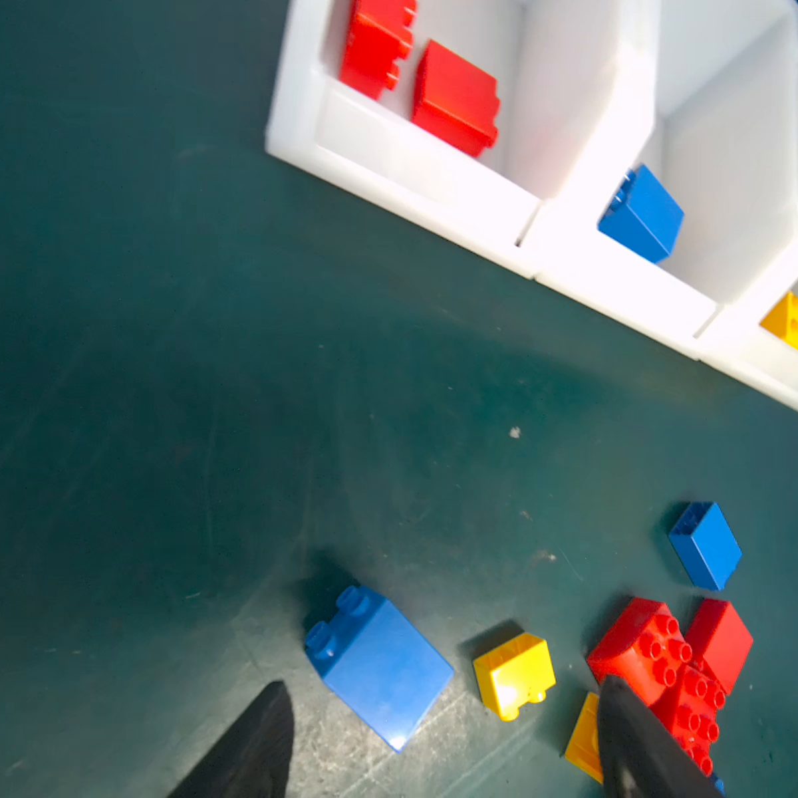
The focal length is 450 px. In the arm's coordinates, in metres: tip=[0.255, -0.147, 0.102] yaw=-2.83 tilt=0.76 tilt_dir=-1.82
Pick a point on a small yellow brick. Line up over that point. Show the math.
Small yellow brick: pixel (513, 675)
Spot straight below the gripper: (355, 597)
Offset right in the picture ~ 0.073 m
Offset up in the picture ~ -0.039 m
Picture right, in the arm's axes = (cos(yaw), sin(yaw)) = (cos(-2.83), sin(-2.83)) = (-0.952, -0.307)
Picture up, in the arm's axes = (-sin(yaw), cos(yaw)) = (0.307, -0.952)
Move = offset right * picture right + offset up * picture up = 0.073 * (-0.952, -0.307) + (-0.039) * (0.307, -0.952) = (-0.081, 0.015) m
Goal = tip + move = (0.255, -0.147) + (-0.081, 0.015) = (0.174, -0.132) m
Length of the move = sqrt((-0.081)**2 + 0.015**2) = 0.082 m
Lined up to begin with (within 0.02 m)? 0.082 >= 0.02, so no
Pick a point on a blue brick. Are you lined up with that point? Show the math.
Blue brick: pixel (381, 662)
Spot straight below the gripper: (355, 597)
Offset right in the picture ~ 0.007 m
Offset up in the picture ~ -0.019 m
Picture right, in the arm's axes = (cos(yaw), sin(yaw)) = (cos(-2.83), sin(-2.83)) = (-0.952, -0.307)
Picture up, in the arm's axes = (-sin(yaw), cos(yaw)) = (0.307, -0.952)
Move = offset right * picture right + offset up * picture up = 0.007 * (-0.952, -0.307) + (-0.019) * (0.307, -0.952) = (-0.012, 0.016) m
Goal = tip + move = (0.255, -0.147) + (-0.012, 0.016) = (0.243, -0.131) m
Length of the move = sqrt((-0.012)**2 + 0.016**2) = 0.02000 m
Lined up (within 0.02 m)? 0.02000 >= 0.02, so no
